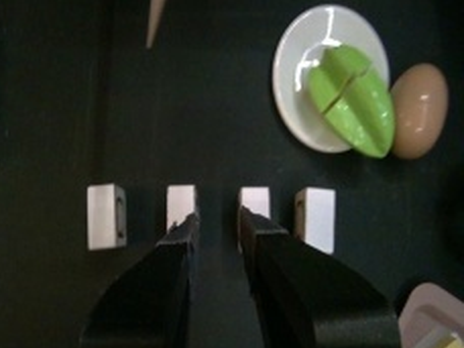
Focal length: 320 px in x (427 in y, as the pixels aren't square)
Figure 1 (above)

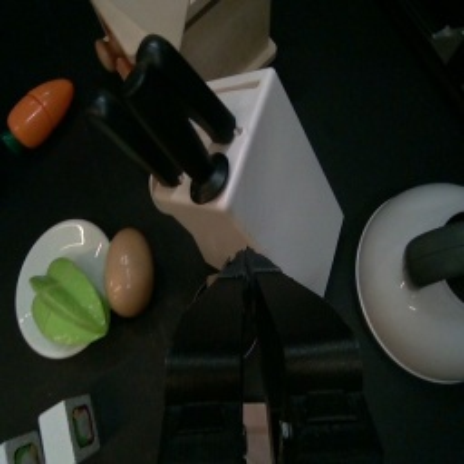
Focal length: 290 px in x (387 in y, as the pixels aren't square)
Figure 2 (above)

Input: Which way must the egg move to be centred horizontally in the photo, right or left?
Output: right
